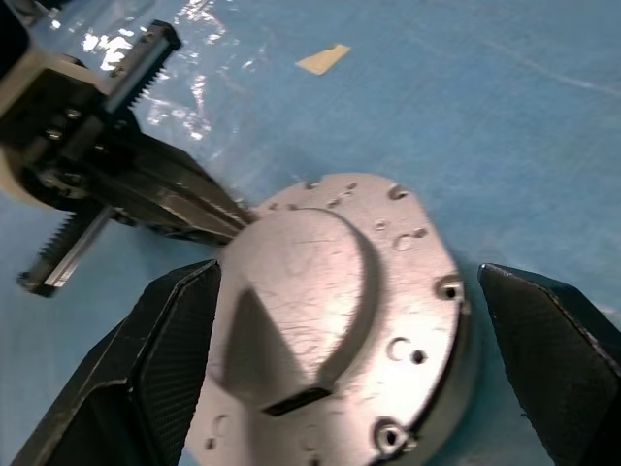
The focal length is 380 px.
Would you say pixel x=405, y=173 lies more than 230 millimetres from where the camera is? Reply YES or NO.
NO
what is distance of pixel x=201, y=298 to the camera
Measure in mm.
Looks like 82 millimetres.
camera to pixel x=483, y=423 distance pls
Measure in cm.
Close to 10.6 centimetres.
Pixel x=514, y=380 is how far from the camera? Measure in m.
About 0.080 metres.
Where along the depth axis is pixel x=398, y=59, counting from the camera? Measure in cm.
Roughly 19.9 centimetres from the viewpoint.
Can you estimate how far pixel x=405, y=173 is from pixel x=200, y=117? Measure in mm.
158 millimetres
